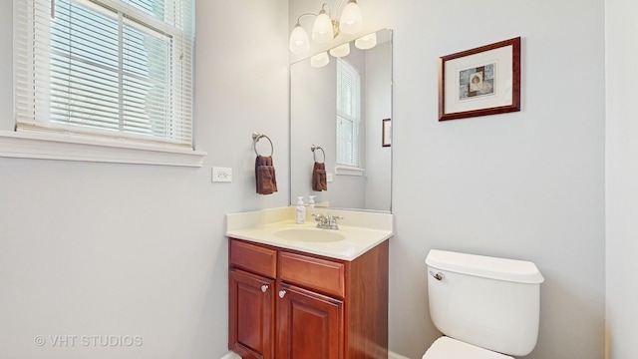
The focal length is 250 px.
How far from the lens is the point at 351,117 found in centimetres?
177

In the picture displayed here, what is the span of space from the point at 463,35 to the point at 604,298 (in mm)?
1396

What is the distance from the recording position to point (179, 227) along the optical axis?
1.38 metres

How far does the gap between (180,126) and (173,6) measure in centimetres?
65

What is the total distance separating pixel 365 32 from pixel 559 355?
2.03 meters

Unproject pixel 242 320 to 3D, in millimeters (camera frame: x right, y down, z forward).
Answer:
(-456, 844, 1523)

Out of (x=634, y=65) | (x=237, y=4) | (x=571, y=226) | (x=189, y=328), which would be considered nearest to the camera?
(x=634, y=65)

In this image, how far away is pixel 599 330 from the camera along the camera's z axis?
43.5 inches

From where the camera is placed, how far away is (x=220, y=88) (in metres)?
1.57

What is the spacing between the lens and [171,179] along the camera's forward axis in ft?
4.40

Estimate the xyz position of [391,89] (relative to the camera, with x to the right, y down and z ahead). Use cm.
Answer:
(45, -56, 159)

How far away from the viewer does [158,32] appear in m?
1.34

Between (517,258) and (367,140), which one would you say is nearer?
(517,258)

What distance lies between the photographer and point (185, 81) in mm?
1426

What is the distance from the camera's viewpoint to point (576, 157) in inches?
44.6

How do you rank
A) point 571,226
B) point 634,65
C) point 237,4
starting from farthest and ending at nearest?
point 237,4, point 571,226, point 634,65

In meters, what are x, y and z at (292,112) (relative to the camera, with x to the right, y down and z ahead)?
(-0.21, -0.54, 2.03)

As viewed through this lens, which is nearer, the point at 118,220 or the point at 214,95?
the point at 118,220

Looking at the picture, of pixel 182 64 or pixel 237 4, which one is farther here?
pixel 237 4

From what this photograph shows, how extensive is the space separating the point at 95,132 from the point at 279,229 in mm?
1062

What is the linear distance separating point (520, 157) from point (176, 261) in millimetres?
1835

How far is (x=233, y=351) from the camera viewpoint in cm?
158

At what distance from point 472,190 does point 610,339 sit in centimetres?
77
